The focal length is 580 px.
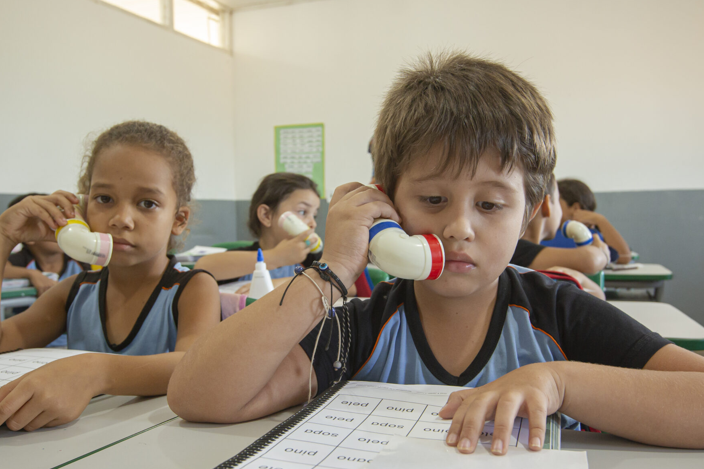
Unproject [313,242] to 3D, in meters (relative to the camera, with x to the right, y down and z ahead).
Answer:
(-0.16, 0.03, 2.37)

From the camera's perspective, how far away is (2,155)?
150 inches

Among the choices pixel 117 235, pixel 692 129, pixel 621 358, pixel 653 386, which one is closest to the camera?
pixel 653 386

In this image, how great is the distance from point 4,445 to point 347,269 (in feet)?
1.56

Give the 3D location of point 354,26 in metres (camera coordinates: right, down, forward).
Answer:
(0.02, -1.94, 5.54)

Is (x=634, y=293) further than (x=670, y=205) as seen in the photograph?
No

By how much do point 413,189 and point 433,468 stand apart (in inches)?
18.2

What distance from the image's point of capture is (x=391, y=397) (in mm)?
724

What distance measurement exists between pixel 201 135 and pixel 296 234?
11.7ft

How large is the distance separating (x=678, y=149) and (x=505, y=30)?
1721 mm

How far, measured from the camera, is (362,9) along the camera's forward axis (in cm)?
551

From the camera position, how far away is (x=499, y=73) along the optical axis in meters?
0.94

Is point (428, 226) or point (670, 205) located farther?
point (670, 205)

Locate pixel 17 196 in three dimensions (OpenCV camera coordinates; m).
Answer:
(-2.16, -0.24, 3.78)

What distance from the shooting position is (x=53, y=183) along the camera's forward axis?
414cm

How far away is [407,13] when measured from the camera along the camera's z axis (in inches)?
212

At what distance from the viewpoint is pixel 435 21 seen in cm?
529

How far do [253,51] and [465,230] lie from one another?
5593 millimetres

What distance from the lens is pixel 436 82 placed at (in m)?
0.92

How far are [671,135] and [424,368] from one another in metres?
4.46

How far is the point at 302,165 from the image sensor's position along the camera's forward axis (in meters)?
5.76

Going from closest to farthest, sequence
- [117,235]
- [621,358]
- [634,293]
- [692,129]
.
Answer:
[621,358] → [117,235] → [634,293] → [692,129]

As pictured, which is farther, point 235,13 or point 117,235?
point 235,13
